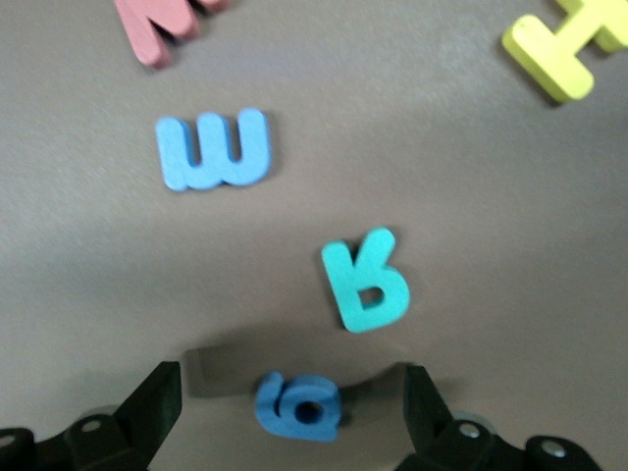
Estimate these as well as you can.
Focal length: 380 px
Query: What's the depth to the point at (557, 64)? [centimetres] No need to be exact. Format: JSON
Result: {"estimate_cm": 12}
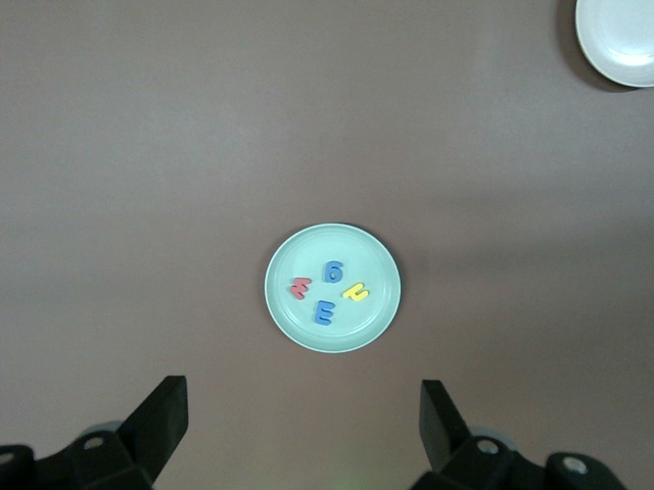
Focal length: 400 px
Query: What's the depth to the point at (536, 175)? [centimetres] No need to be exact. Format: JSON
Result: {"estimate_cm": 57}
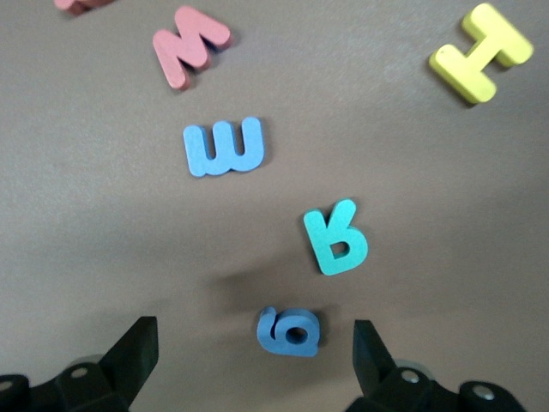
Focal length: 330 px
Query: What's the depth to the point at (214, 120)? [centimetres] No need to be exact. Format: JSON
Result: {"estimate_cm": 16}
